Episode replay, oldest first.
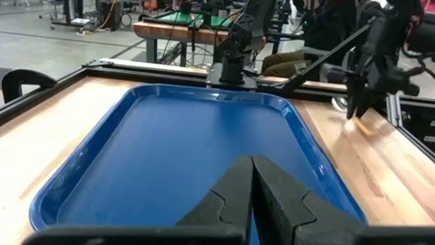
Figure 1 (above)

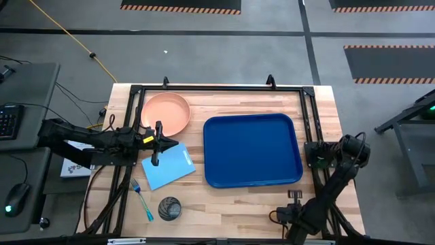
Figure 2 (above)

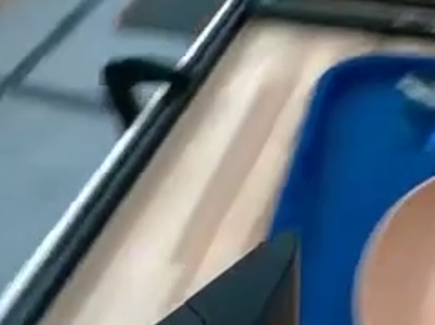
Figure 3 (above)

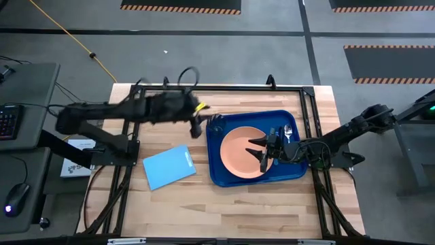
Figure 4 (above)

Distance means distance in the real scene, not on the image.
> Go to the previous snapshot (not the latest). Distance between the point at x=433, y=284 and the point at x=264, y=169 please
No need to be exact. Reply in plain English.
Around 18 centimeters.
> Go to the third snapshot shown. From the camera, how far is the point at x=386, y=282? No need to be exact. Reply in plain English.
I'd estimate 41 centimeters.
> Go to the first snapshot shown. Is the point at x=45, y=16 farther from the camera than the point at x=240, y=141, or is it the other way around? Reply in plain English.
The point at x=45, y=16 sits farther back.
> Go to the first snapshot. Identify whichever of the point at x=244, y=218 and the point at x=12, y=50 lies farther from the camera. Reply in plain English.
The point at x=12, y=50 is the more distant one.
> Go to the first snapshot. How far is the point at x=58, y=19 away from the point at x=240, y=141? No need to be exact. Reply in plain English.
About 553 centimeters.
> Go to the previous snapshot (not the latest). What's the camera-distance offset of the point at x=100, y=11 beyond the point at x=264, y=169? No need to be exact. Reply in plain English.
173 centimeters, approximately.
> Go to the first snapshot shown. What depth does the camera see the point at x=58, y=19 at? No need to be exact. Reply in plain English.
Its depth is about 496 centimeters.
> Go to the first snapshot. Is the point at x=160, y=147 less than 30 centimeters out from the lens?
No.
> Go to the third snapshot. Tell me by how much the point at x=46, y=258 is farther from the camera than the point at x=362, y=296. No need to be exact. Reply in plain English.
About 9 centimeters.
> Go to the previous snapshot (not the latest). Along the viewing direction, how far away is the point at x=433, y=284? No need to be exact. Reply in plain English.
Maybe 41 centimeters.
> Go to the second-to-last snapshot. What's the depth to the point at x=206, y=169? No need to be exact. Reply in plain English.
Depth: 54 centimeters.
